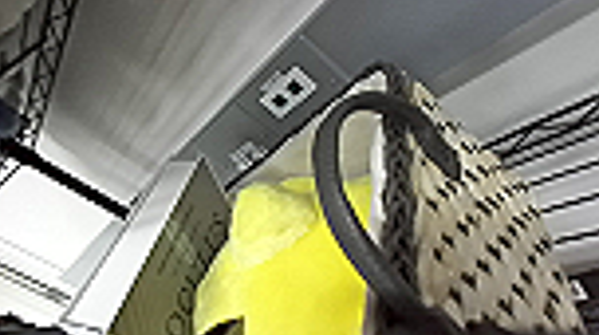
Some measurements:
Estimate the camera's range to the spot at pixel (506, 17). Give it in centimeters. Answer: 27.2
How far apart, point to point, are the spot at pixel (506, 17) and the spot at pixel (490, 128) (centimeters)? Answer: 15.8
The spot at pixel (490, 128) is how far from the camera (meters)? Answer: 0.400
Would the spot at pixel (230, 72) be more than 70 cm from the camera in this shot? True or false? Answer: false
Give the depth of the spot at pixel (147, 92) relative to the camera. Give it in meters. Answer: 0.503
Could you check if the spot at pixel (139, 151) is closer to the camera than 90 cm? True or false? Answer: true
